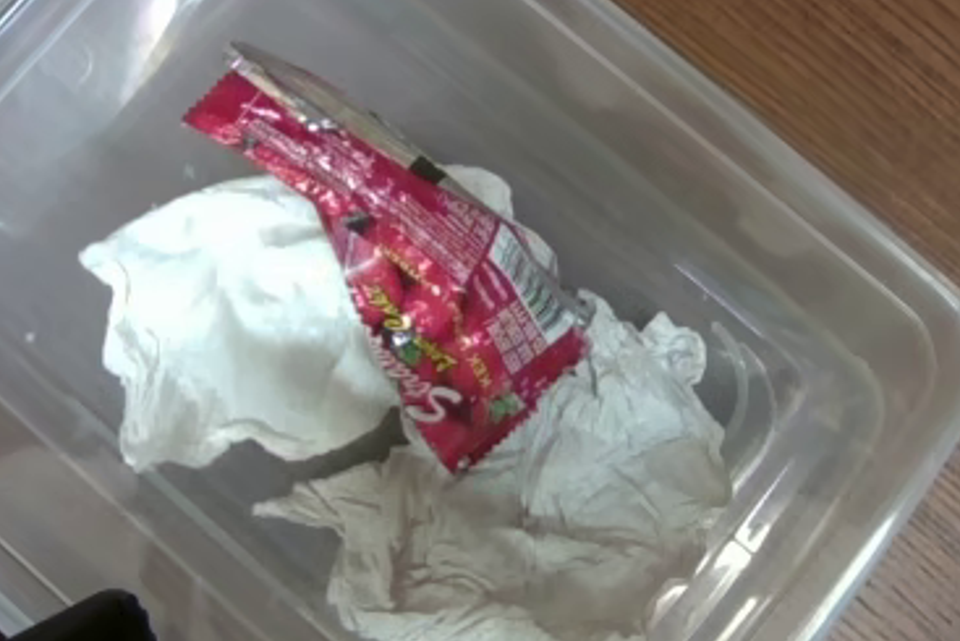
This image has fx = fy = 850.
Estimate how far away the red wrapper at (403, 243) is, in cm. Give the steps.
Actual size ≈ 12.5 cm
Opposite edges: (265, 59), (528, 411)
Apparent size = √((528 − 265)² + (411 − 59)²) = 439 px
Distance = focal length × actual size ÷ apparent size = 850 × 12.5 ÷ 439 = 24.2 cm
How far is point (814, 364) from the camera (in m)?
0.282
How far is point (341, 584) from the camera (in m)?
0.258
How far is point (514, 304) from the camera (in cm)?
24.2
